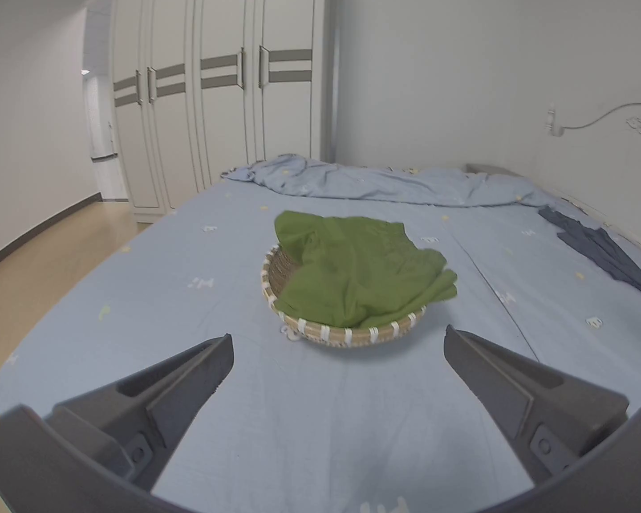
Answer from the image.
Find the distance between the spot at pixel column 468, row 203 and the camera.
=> Maybe 789 mm.
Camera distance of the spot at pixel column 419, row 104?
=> I'd estimate 1450 mm.
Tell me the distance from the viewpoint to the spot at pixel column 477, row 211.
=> That's 750 mm.
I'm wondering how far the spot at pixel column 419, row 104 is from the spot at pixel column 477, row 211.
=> About 1241 mm.
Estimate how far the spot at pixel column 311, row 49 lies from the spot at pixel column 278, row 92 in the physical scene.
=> Approximately 307 mm.
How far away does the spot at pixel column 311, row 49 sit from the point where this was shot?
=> 944 mm or so.
